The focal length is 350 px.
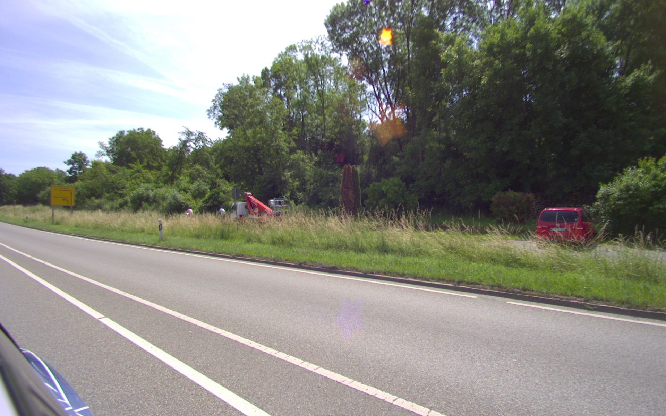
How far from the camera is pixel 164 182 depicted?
63297 mm

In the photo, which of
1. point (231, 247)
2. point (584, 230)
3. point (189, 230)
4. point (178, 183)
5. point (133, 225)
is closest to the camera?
point (231, 247)

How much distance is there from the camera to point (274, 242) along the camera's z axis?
12.8m

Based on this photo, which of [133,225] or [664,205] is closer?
[664,205]

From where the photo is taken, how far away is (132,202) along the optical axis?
46.1 metres

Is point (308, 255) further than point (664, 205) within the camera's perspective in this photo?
No

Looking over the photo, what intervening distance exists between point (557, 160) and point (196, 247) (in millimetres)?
25114

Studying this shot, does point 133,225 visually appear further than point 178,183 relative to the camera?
No

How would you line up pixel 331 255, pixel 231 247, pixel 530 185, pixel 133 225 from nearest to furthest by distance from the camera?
1. pixel 331 255
2. pixel 231 247
3. pixel 133 225
4. pixel 530 185

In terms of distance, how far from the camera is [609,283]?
562cm

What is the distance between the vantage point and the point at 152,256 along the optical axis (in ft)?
39.4

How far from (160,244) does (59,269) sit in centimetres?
532

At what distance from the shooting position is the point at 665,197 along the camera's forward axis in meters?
14.4

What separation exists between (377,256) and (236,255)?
4471 millimetres

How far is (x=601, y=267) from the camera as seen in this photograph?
6.50 meters

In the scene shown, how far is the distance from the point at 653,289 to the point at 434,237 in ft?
17.1

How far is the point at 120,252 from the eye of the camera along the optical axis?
529 inches

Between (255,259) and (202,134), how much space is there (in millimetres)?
57230

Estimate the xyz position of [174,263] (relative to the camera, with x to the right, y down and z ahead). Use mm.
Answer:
(-4553, 1635, 10285)

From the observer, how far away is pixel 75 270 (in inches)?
358

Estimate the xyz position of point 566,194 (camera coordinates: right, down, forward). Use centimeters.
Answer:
(1710, -88, 2474)

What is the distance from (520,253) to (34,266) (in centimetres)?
1302

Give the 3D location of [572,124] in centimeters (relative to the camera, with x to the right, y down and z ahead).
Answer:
(1690, -551, 2391)
